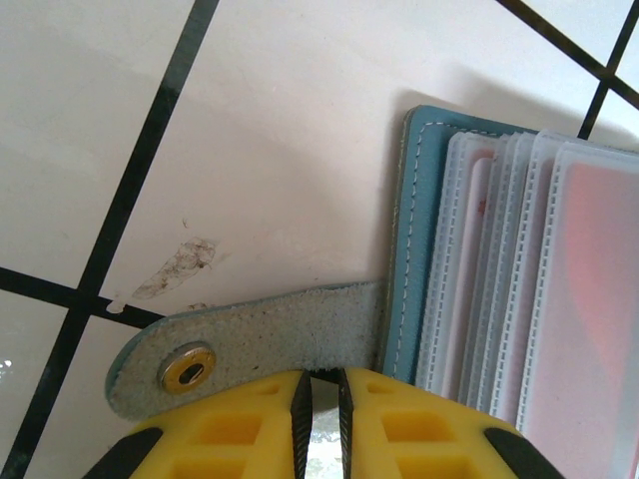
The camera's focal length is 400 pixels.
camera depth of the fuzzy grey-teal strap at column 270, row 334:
85mm
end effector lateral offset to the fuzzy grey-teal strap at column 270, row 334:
12mm left
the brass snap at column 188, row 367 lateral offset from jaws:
28mm left
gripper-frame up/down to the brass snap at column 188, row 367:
14mm up
